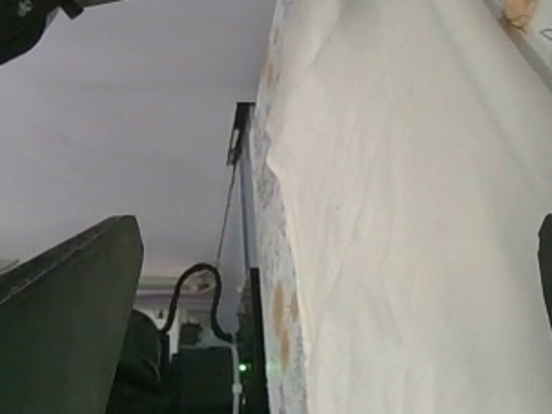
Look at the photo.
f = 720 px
Query: What's the as-the-crow-flies distance from the surface at (368, 394) to the surface at (357, 351)? No need to be exact.
Result: 0.02 meters
Query: What's the as-the-crow-flies distance from the surface at (106, 201) to the surface at (434, 123)?
Options: 0.67 meters | 0.36 meters
Result: 0.67 meters
Query: What's the as-the-crow-flies distance from the surface at (392, 354) to the surface at (476, 320)?
Options: 0.01 meters | 0.07 meters | 0.03 meters | 0.02 meters
Result: 0.07 meters
Query: Depth check: is the surface at (476, 320) in front of the surface at (106, 201) from the camera's point of view?
Options: Yes | No
Result: Yes
